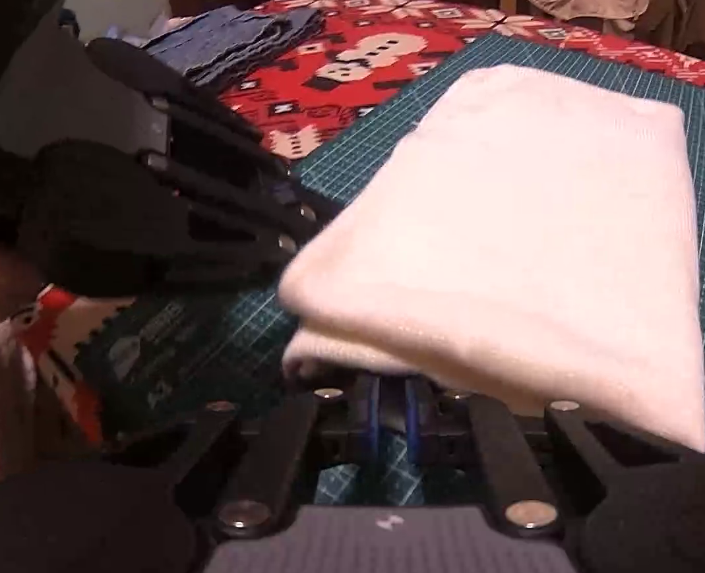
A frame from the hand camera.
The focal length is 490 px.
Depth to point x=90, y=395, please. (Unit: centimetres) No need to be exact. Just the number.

20

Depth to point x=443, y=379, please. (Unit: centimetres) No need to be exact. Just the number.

14

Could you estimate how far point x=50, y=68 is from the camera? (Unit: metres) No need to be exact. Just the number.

0.12

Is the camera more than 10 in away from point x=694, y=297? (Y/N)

N

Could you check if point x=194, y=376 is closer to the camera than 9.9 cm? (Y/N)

N

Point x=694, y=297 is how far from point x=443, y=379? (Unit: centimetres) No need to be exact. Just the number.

9

